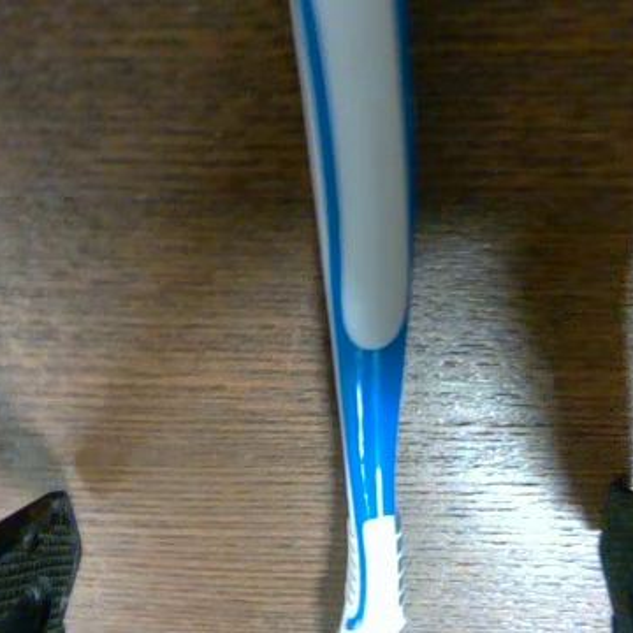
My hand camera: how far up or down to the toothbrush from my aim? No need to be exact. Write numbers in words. up seven centimetres
